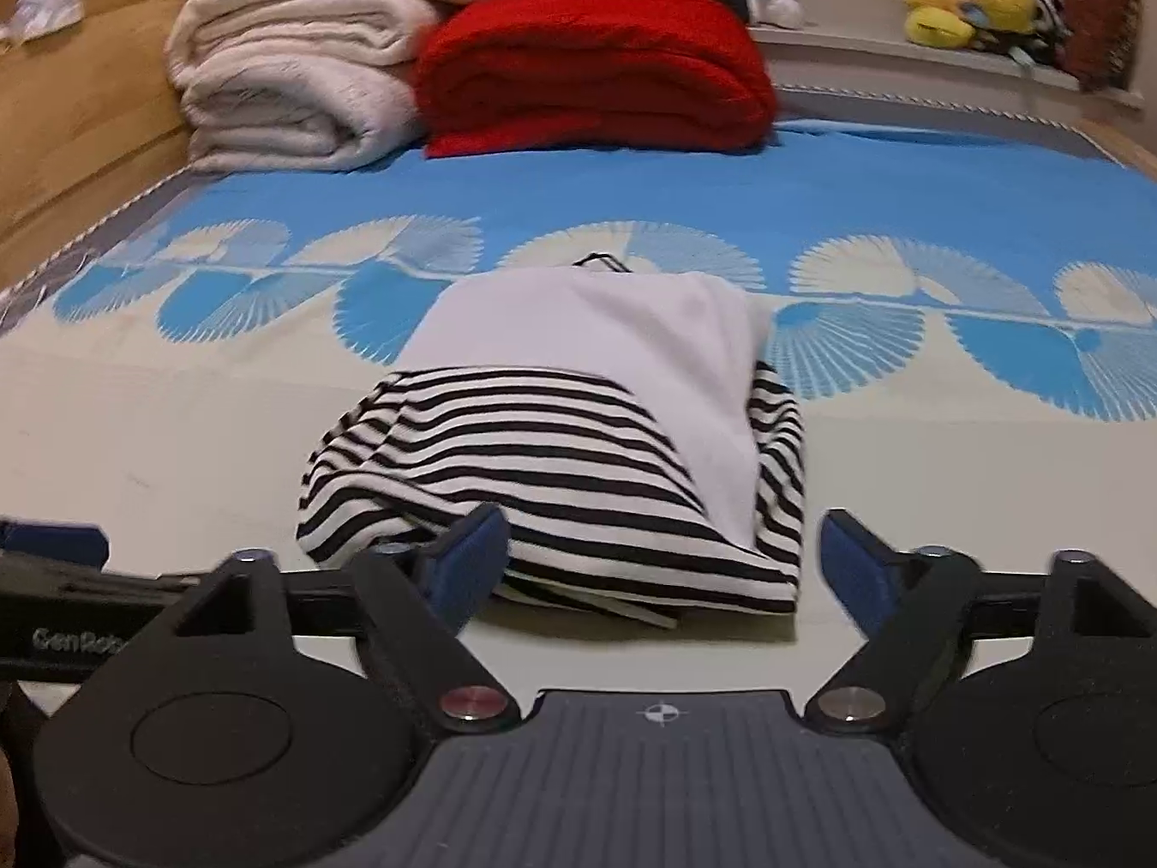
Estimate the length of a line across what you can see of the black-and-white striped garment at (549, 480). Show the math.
True size ≈ 12.9 cm
Endpoints: (548, 370), (552, 606)
Apparent size = √((552 - 548)² + (606 - 370)²) = 236 px
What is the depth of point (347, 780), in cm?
4.2
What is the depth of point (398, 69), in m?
0.965
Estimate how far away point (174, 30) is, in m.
0.892
